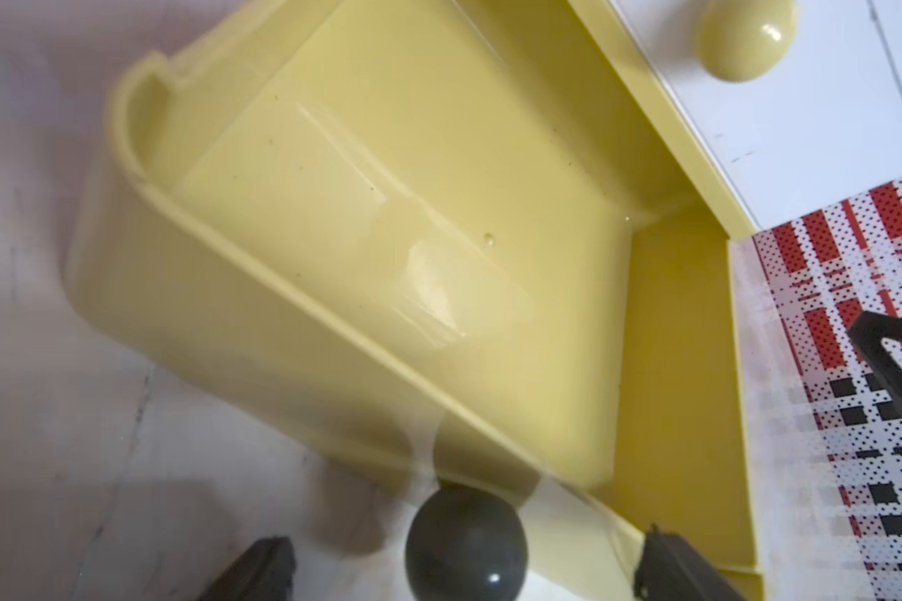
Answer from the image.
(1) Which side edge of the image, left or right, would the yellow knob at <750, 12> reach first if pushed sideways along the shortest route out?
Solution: right
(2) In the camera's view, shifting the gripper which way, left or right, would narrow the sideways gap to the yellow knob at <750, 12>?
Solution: right
